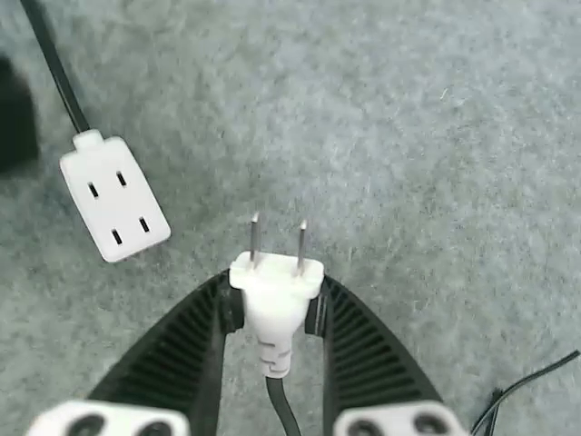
<question>I want the one farther from the camera, the white outlet socket at (114, 204) or the white two-prong plug at (274, 313).</question>
<answer>the white outlet socket</answer>
<question>I want the one farther from the camera, the spot at pixel (434, 292) or the spot at pixel (121, 49).</question>
<answer>the spot at pixel (434, 292)</answer>
<question>What's the distance to the spot at pixel (417, 79) from the camera position? Roughly is fine.</question>
<answer>24 cm</answer>
